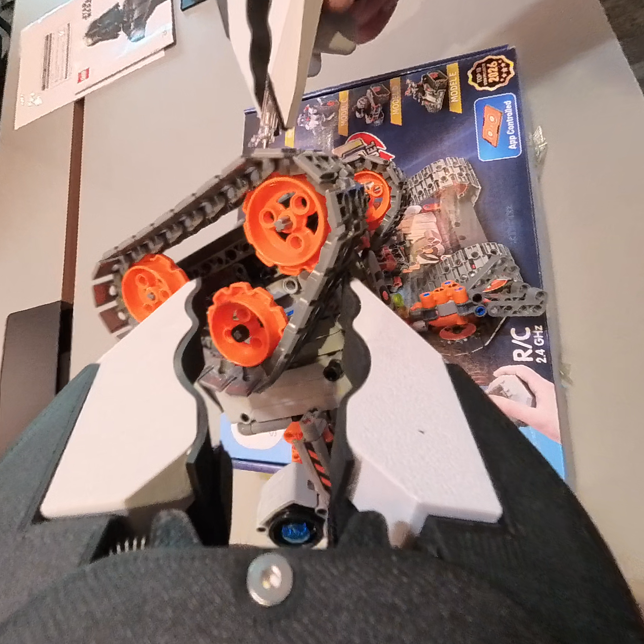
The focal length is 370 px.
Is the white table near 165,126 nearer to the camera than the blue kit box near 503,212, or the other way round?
The blue kit box
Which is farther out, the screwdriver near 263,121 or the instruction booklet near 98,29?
The instruction booklet
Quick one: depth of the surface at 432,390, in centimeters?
8.8 cm
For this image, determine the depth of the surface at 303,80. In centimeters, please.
19.0 cm
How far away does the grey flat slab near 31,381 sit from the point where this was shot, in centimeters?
40.6 cm
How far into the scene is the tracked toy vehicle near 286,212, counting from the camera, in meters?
0.132 m
